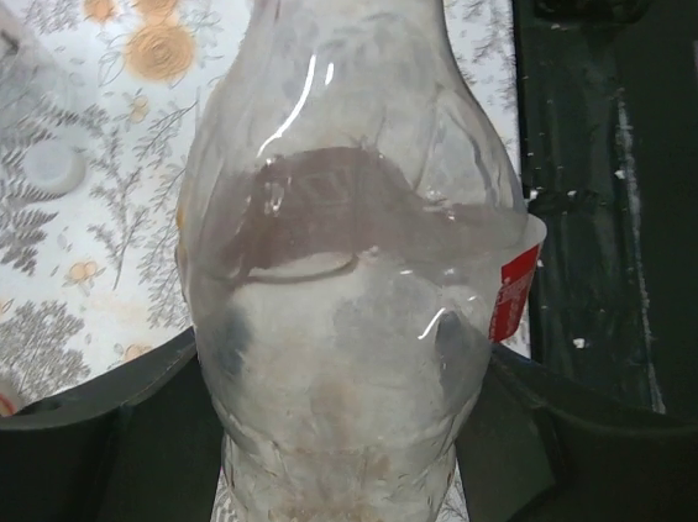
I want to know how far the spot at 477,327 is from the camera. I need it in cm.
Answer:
approximately 8.0 centimetres
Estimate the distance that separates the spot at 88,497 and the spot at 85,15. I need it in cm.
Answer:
approximately 35.7 centimetres
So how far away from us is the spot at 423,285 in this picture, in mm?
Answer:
approximately 77 millimetres
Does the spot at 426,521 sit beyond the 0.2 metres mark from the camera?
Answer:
nope
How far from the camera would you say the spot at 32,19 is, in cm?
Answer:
approximately 32.0 centimetres
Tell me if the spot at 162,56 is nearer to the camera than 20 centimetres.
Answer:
nope
